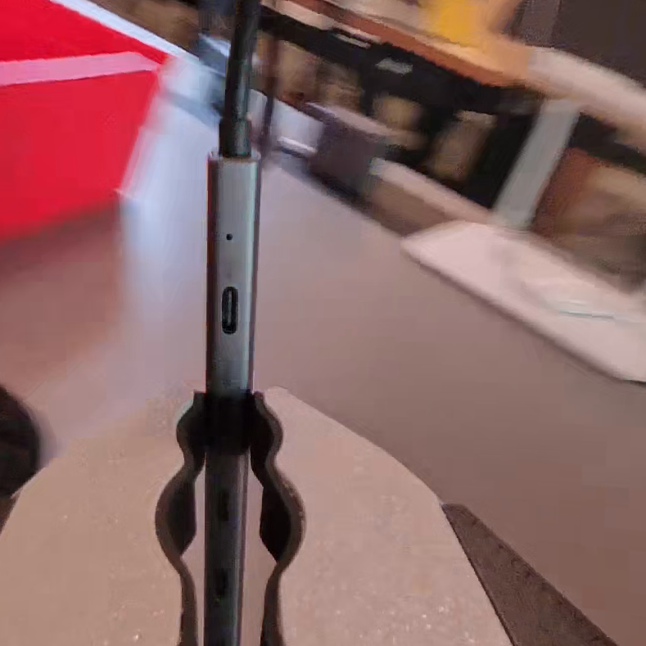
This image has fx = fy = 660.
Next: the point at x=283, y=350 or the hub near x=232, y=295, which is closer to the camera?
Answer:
the hub near x=232, y=295
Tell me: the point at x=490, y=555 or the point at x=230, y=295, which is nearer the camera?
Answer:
the point at x=490, y=555
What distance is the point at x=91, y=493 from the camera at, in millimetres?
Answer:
90 mm
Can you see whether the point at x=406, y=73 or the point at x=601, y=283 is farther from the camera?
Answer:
the point at x=406, y=73
